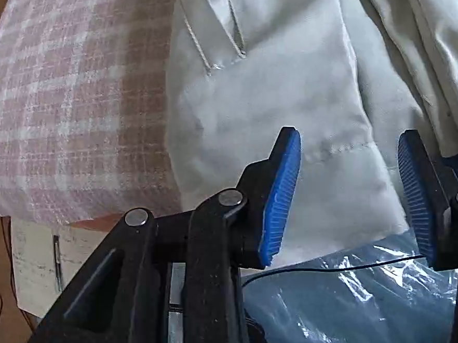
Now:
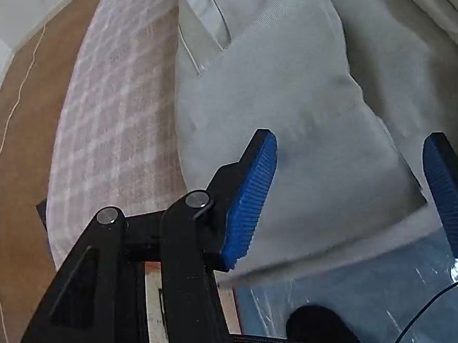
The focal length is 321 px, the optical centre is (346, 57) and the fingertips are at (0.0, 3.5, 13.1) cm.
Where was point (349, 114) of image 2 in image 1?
[361, 149]
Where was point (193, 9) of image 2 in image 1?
out of view
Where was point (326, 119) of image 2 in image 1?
[341, 149]
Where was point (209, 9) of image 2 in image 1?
out of view
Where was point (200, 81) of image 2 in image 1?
[211, 80]
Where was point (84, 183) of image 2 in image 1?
[20, 131]
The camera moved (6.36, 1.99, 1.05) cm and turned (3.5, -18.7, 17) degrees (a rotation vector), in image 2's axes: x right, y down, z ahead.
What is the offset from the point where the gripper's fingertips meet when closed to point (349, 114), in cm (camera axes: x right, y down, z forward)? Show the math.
Same point in image 1: (361, 149)
Lens distortion: small
Corrected for the turn = (361, 149) rotated by (-3.5, 18.7, -17) degrees = (505, 154)
Shift in x = 505 - 349 = 156 px
Pixels from centre = 505 - 346 = 159 px
Depth = (focal length · move right - pixels from centre · move ahead) / shift = (321 · 6.36 - 159 · 1.05) / 156 = (2041.56 - 166.95) / 156 = 1874.61 / 156 = 12.0 cm
Right of the camera = (x - centre x) · depth / focal length = (349 - 346) · 12.0 / 321 = 0.1 cm
Down from the camera = (y - centre y) · depth / focal length = (114 - 57) · 12.0 / 321 = 2.1 cm
From the fingertips = (right, down, depth) - fingertips = (0.1, 2.1, 12.0) - (0.0, 3.5, 13.1) = (0.1, -1.4, -1.1) cm
Between the fingers? maybe
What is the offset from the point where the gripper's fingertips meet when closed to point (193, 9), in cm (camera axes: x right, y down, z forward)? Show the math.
Same point in image 1: out of view, so can't triangulate
Depth by eye ≈ 18.3 cm
Right of the camera ≈ -9.6 cm
Down from the camera ≈ -3.0 cm
From the fingertips = (right, down, depth) - fingertips = (-9.6, -3.0, 18.3) - (0.0, 3.5, 13.1) = (-9.6, -6.5, 5.2) cm
Between the fingers? no
